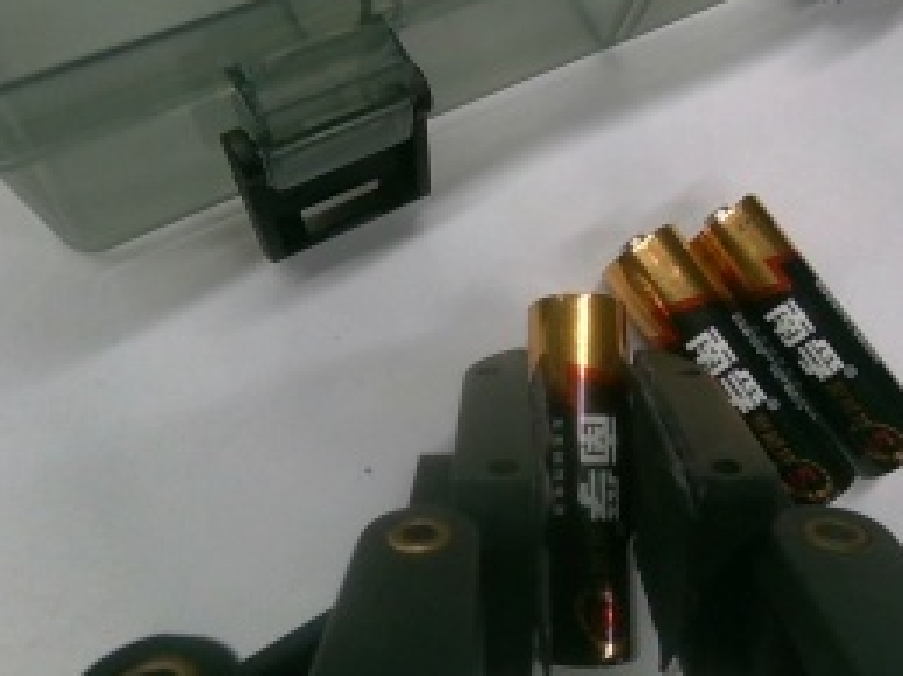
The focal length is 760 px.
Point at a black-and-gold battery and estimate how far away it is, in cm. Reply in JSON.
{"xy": [575, 323], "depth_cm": 9.5}
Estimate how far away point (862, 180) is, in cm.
14.5
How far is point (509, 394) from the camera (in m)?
0.09
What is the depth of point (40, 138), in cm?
7.9
